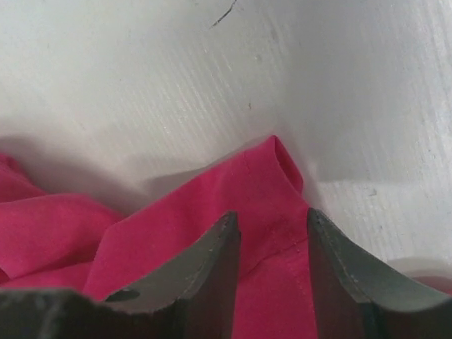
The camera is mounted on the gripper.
To bring the tool in line with the red cloth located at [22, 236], nudge it left.
